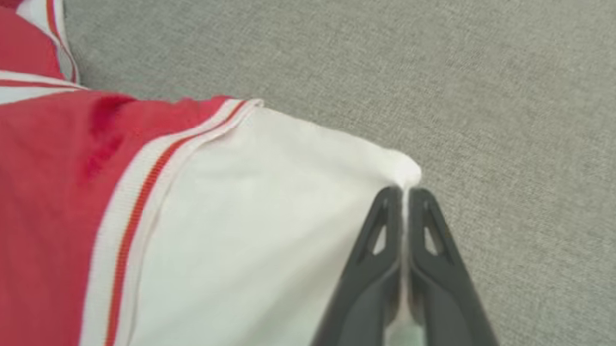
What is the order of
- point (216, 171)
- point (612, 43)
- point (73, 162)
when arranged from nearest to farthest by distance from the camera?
point (216, 171) < point (73, 162) < point (612, 43)

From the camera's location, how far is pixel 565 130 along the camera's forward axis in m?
0.20

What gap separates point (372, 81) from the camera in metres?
0.22

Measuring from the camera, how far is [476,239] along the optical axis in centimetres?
18.0

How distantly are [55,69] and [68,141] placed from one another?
6.3cm

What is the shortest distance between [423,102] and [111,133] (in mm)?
140

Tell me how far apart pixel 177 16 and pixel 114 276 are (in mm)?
152

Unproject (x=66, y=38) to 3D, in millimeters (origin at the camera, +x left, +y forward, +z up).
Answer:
(128, 250, 73)

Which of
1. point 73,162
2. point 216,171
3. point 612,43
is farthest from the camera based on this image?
point 612,43

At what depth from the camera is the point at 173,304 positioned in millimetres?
151

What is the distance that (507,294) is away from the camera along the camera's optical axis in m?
0.17

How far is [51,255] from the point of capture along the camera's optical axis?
174 mm

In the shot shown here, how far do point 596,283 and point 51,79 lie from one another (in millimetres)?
258

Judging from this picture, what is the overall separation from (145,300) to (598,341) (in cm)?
17.6

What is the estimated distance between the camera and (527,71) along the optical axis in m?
0.21

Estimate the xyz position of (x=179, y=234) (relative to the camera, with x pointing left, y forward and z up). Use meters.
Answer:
(0.042, 0.155, -0.021)

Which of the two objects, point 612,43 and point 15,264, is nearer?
point 15,264

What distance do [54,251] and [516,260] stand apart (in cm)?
18.3

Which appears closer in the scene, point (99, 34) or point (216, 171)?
point (216, 171)

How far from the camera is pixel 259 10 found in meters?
0.24

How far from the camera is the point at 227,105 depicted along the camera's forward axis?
6.75 inches

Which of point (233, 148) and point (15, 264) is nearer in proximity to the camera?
point (233, 148)

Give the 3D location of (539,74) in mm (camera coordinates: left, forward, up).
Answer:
(-125, 210, 54)
